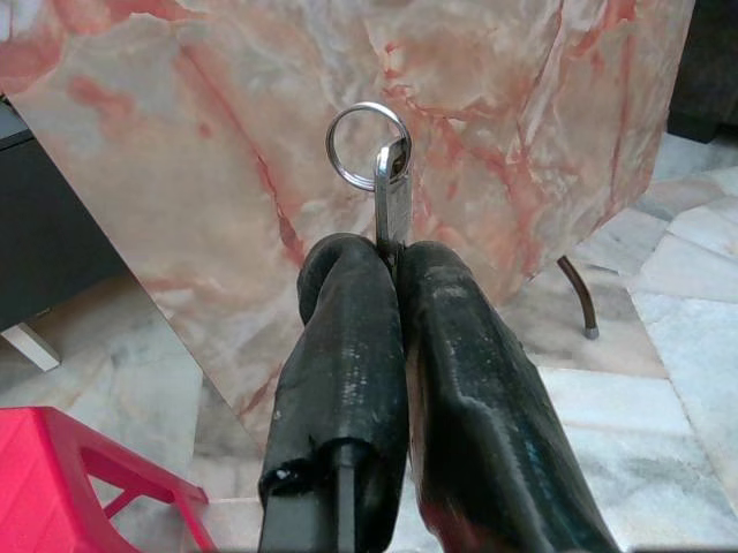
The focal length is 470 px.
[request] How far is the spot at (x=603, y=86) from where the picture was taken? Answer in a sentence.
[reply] In camera coordinates, the spot at (x=603, y=86) has a depth of 26.5 inches.
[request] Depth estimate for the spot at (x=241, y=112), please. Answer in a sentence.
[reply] Along the camera's viewing axis, the spot at (x=241, y=112) is 15.0 inches out.
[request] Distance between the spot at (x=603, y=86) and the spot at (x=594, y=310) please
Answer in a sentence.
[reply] Taking depth into account, the spot at (x=603, y=86) and the spot at (x=594, y=310) are 20.2 inches apart.
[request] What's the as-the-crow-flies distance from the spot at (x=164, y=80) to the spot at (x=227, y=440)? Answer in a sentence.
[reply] Between the spot at (x=164, y=80) and the spot at (x=227, y=440), the distance is 30.3 inches.
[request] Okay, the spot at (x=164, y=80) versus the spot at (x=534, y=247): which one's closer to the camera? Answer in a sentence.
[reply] Between the spot at (x=164, y=80) and the spot at (x=534, y=247), the one that comes first in depth is the spot at (x=164, y=80).
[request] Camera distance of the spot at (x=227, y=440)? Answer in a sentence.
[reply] From the lens, the spot at (x=227, y=440) is about 36.4 inches away.
